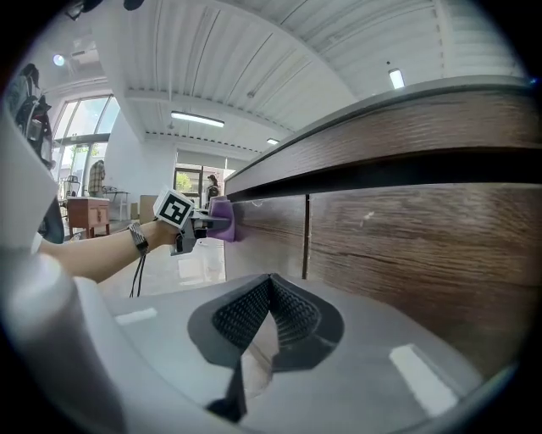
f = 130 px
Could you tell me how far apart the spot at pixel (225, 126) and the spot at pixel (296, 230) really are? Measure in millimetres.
4059 millimetres
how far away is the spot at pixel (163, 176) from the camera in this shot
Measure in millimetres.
3306 millimetres
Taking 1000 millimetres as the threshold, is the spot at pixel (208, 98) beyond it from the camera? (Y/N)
Y
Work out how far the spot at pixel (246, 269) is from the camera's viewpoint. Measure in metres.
0.325 metres
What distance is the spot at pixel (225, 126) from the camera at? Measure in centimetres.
314.9 centimetres
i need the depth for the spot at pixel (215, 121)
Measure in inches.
94.2 inches
